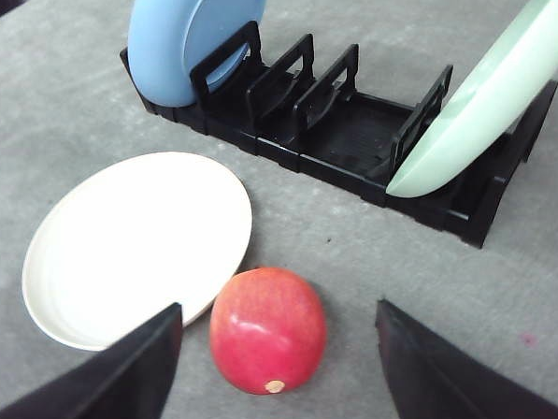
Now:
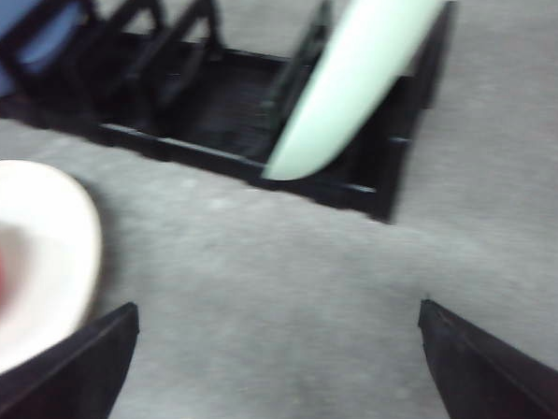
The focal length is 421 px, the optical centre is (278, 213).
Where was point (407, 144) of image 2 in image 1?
[506, 186]
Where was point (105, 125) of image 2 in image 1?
[257, 139]
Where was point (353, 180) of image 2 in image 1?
[454, 208]
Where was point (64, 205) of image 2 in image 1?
[221, 192]
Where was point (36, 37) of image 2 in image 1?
[217, 67]
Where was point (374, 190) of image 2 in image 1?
[468, 218]
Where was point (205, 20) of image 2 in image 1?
[346, 69]
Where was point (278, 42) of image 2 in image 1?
[398, 92]
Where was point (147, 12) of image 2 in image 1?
[301, 58]
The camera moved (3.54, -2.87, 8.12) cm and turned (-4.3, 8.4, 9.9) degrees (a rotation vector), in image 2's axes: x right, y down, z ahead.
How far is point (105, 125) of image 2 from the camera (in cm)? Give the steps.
Same point in image 1: (257, 139)
Lens distortion: small
Corrected for the turn = (257, 139) rotated by (4.3, -8.4, -9.9) degrees = (178, 115)
Parallax in x = 178 - 105 = 73 px
Pixels from centre = 178 - 278 = -100 px
Depth = (focal length · move right - pixels from centre · move ahead) / parallax = (421 · 3.54 - (-100) · 8.12) / 73 = (1490.34 - (-812)) / 73 = 2302.34 / 73 = 31.5 cm
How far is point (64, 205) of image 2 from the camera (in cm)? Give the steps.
Same point in image 1: (221, 192)
Lens distortion: small
Corrected for the turn = (221, 192) rotated by (4.3, -8.4, -9.9) degrees = (150, 175)
Parallax in x = 150 - 64 = 86 px
Pixels from centre = 150 - 278 = -128 px
Depth = (focal length · move right - pixels from centre · move ahead) / parallax = (421 · 3.54 - (-128) · 8.12) / 86 = (1490.34 - (-1039.36)) / 86 = 2529.7 / 86 = 29.4 cm
